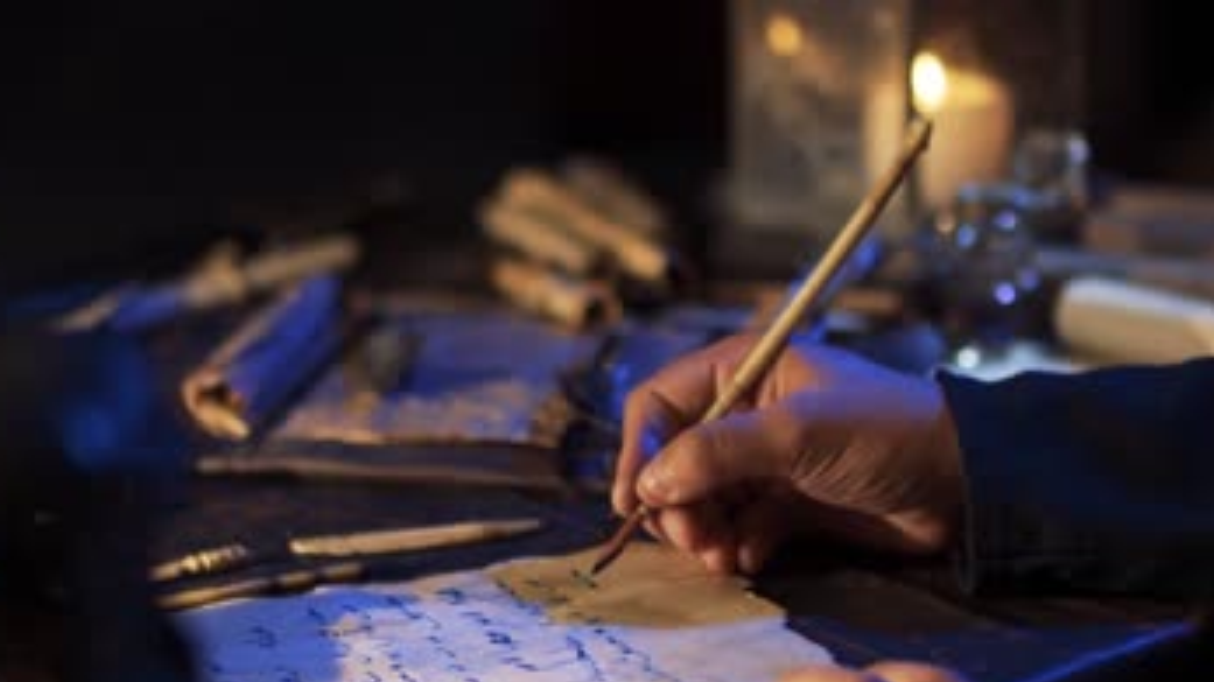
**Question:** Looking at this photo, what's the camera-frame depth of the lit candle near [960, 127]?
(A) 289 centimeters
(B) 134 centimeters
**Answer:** B

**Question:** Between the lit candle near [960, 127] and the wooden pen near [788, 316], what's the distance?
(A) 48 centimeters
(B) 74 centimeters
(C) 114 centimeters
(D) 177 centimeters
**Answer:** A

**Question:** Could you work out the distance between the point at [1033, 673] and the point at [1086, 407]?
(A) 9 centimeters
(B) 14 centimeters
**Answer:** B

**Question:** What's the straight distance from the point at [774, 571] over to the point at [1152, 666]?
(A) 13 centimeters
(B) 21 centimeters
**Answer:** A

